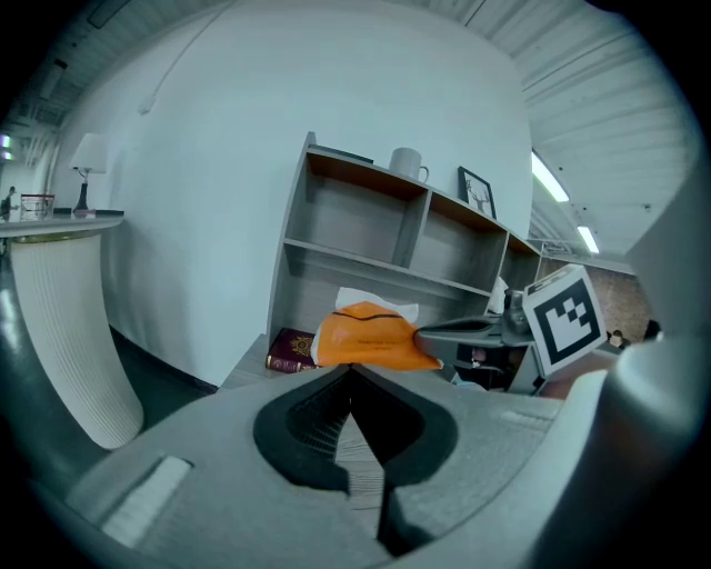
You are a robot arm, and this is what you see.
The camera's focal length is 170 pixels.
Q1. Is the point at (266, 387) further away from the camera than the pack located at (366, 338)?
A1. no

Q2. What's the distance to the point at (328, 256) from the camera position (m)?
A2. 0.491 metres

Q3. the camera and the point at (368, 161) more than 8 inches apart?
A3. yes

